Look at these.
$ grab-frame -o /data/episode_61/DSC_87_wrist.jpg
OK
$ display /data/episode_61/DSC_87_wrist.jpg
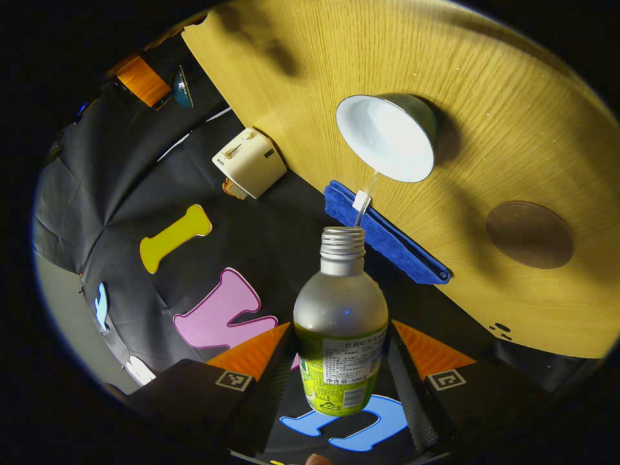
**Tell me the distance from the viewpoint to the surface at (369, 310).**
0.10 metres

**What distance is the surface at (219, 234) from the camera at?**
0.60 metres

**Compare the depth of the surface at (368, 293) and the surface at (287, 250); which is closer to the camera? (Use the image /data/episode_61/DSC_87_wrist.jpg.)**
the surface at (368, 293)

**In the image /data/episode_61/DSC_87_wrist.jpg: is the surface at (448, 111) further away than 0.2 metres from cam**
no

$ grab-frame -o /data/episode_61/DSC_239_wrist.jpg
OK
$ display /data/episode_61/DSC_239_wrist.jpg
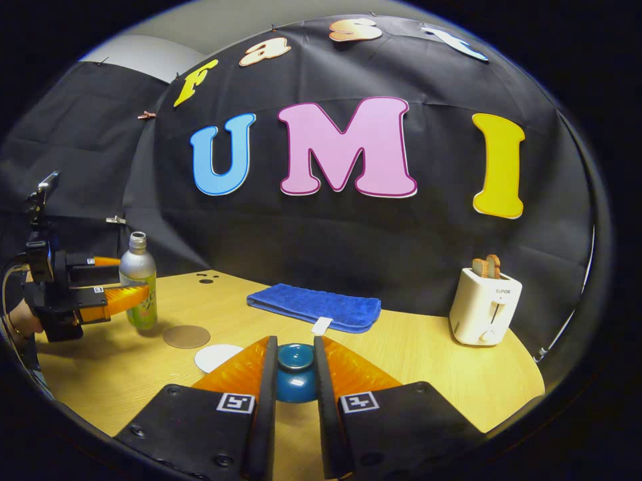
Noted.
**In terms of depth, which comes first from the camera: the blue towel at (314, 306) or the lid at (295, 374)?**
the lid

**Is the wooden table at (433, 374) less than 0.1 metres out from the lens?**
no

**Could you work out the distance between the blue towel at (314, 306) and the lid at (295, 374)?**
0.46 metres

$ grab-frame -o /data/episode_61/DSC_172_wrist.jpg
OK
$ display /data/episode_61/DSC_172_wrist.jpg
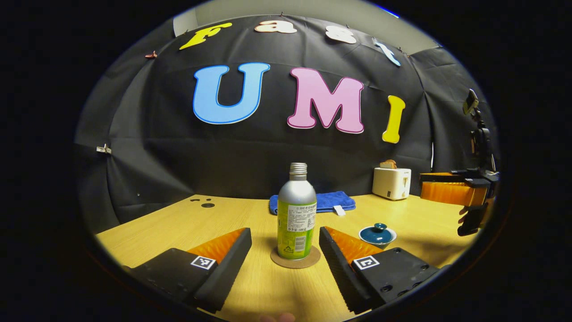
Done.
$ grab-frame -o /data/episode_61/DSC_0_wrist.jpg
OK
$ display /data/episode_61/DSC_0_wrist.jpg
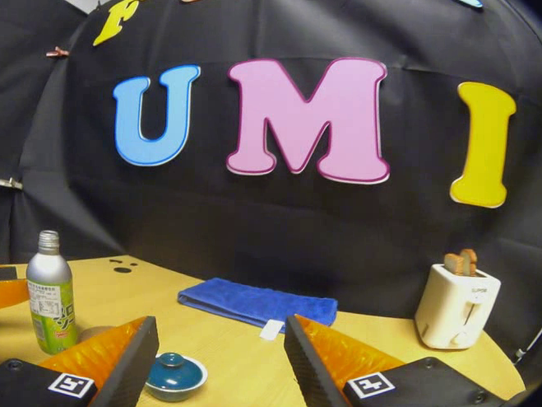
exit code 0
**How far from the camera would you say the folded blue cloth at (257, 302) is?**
0.56 metres

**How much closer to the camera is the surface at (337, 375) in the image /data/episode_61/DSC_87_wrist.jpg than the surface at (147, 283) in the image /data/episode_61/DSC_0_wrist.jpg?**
0.53 metres

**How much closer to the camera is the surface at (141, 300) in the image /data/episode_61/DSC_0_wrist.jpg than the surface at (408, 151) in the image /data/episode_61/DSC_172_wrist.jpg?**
0.12 metres

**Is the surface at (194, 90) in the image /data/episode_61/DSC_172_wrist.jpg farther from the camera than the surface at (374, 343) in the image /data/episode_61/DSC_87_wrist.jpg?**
yes

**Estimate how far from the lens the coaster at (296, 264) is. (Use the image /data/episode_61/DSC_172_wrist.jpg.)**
0.20 metres

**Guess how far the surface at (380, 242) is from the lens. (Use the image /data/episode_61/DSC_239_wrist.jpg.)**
0.54 metres

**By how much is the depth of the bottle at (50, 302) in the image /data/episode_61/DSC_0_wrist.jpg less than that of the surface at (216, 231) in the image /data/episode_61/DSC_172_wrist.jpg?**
0.08 metres

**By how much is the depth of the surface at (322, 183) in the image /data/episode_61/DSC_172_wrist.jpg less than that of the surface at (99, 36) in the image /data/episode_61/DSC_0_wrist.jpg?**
0.18 metres

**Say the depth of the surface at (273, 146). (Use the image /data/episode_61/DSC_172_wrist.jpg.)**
0.58 metres

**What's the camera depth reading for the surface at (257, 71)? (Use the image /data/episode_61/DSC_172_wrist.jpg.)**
0.52 metres

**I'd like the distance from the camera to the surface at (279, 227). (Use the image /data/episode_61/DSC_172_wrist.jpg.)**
0.23 metres

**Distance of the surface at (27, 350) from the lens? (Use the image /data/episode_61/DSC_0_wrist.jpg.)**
0.19 metres

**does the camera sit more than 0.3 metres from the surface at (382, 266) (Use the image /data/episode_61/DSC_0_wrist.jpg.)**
yes

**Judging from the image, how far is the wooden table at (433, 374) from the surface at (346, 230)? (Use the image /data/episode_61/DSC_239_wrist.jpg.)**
0.44 metres

